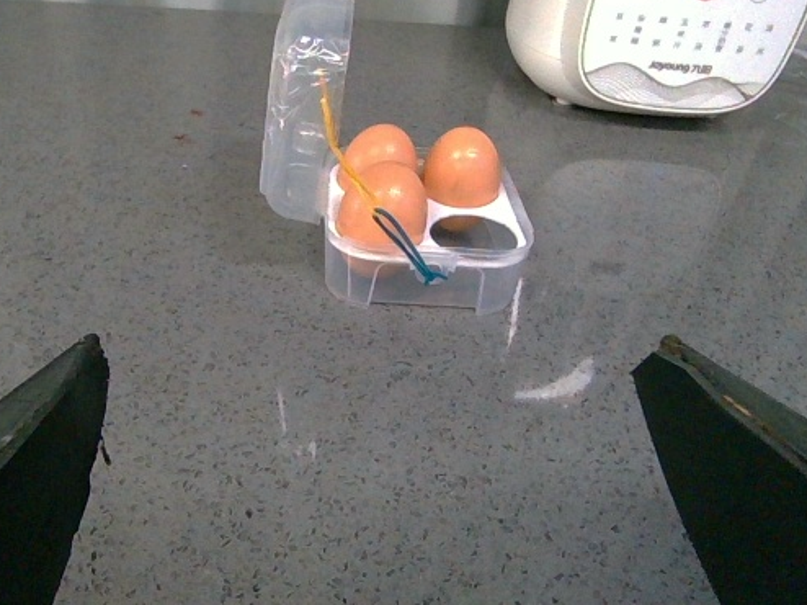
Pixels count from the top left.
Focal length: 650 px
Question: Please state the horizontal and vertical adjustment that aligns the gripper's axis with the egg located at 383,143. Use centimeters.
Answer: 2.8 cm right and 6.6 cm down.

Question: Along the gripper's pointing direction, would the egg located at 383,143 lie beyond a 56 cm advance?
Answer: No.

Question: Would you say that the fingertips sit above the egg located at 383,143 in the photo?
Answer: No.

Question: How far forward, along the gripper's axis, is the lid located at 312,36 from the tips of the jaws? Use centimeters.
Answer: Roughly 18.5 cm.

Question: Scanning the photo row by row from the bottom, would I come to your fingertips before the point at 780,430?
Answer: No.

